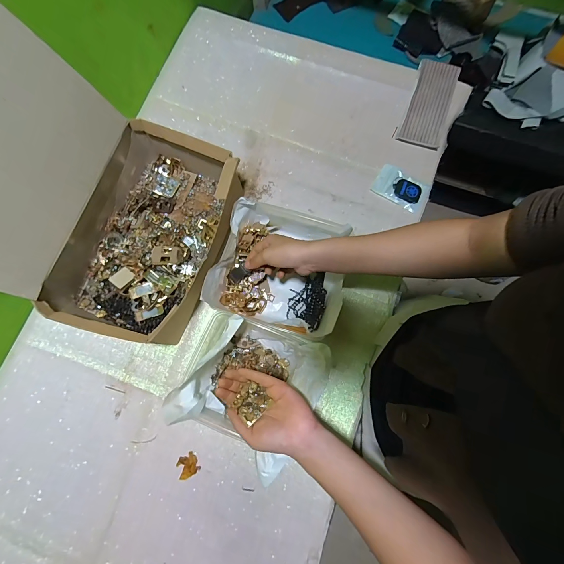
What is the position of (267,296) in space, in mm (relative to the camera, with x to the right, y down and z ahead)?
(-27, 27, 537)

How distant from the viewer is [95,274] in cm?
53.3

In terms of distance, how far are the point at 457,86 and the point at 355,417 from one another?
2.158ft

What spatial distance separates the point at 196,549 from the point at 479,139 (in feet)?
3.296

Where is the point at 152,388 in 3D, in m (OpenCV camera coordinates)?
(-0.217, 0.178, 0.507)

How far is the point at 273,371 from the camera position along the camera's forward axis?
49.8cm

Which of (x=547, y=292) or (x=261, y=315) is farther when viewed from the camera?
(x=261, y=315)

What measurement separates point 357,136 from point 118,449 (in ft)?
2.325

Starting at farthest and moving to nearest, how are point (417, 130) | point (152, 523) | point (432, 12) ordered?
point (432, 12) → point (417, 130) → point (152, 523)

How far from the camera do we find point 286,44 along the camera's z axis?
628mm

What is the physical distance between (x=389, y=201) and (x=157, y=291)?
448 mm

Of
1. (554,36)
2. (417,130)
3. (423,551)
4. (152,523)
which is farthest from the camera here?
(554,36)

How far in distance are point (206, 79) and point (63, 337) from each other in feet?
1.888

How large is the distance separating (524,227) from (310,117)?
0.464m

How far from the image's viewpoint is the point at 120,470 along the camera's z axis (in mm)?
484

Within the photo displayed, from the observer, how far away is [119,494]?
476 mm

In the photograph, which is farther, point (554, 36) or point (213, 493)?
point (554, 36)

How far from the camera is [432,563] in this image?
0.284 meters

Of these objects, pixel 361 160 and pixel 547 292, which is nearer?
pixel 547 292

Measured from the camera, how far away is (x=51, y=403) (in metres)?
0.507

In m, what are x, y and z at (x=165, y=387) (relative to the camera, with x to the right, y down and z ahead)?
(-0.195, 0.177, 0.506)

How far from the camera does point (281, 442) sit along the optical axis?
356 mm

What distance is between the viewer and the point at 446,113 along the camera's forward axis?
595 mm
